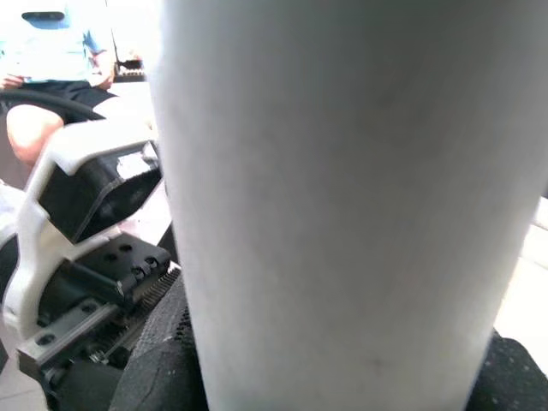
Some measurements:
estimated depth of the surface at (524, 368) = 63 mm.
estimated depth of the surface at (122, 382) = 59 mm.
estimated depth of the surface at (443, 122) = 45 mm.
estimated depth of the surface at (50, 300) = 137 mm.
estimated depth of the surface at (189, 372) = 61 mm.
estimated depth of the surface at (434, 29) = 43 mm.
